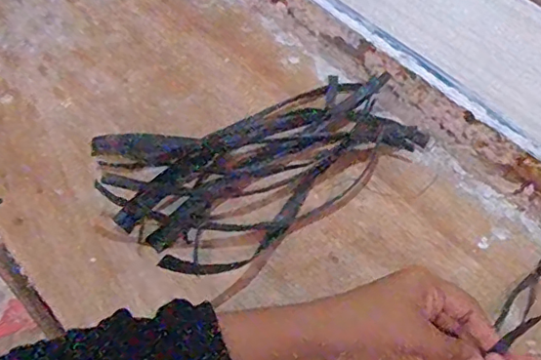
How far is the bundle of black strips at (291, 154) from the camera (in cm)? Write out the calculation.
Opposite edges: (115, 216), (427, 136)
Physical size ≈ 30.7 cm
Apparent size = sqrt((427 - 115)^2 + (216 - 136)^2) = 322 px
Focal length ≈ 550 px
Distance from the camera = focal length * physical size / apparent size = 550 * 30.7 / 322 = 52.4 cm
